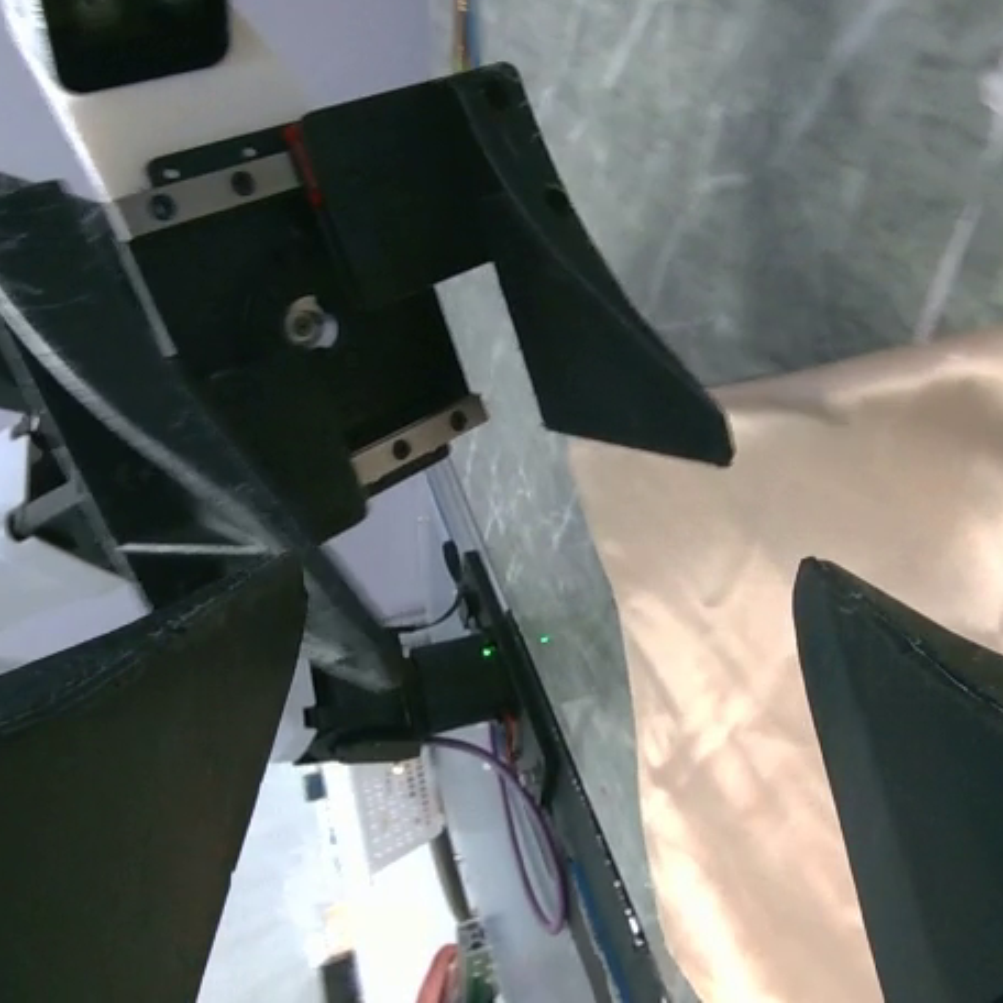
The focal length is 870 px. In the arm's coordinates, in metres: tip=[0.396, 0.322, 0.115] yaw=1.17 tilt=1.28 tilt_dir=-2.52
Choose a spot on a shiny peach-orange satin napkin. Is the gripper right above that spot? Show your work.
Shiny peach-orange satin napkin: pixel (966, 469)
Where the gripper would land: (979, 507)
Error right in the image ≈ -0.005 m
Error up in the image ≈ 0.007 m
Image right, in the arm's axes = (cos(yaw), sin(yaw)) = (cos(1.17), sin(1.17)) = (0.390, 0.921)
Image up, in the arm's axes = (-sin(yaw), cos(yaw)) = (-0.921, 0.390)
Move = error right × image right + error up × image up = -0.005 × (0.390, 0.921) + 0.007 × (-0.921, 0.390) = (-0.008, -0.002) m
Goal = tip + move = (0.396, 0.322) + (-0.008, -0.002) = (0.388, 0.320) m
Length of the move = √((-0.008)² + (-0.002)²) = 0.008 m
Lined up (within 0.02 m)? 0.008 < 0.02, so yes
